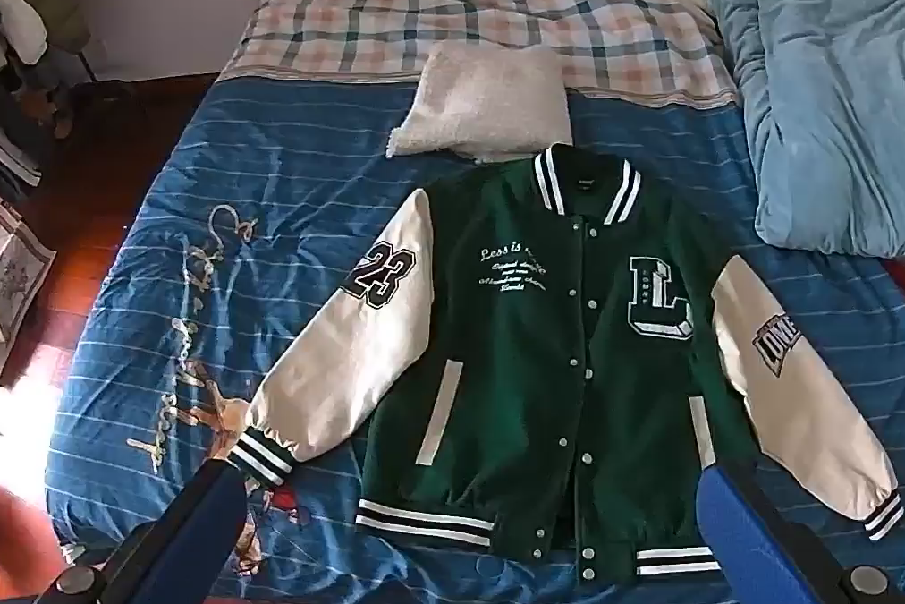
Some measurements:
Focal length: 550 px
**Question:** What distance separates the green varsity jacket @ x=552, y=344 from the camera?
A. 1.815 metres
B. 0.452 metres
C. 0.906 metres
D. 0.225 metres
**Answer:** C

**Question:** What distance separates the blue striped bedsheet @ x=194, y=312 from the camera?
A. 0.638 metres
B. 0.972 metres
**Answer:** B

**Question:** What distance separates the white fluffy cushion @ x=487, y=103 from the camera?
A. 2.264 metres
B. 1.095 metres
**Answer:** B

